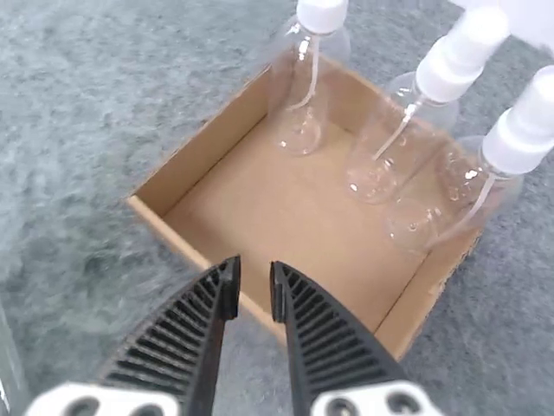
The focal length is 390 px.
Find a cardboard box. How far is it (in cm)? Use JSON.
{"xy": [229, 195], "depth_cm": 27.0}
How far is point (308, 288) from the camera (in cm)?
11.3
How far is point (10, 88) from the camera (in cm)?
29.2
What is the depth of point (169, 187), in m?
0.238
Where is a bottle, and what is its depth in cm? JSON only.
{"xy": [409, 125], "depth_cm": 19.7}
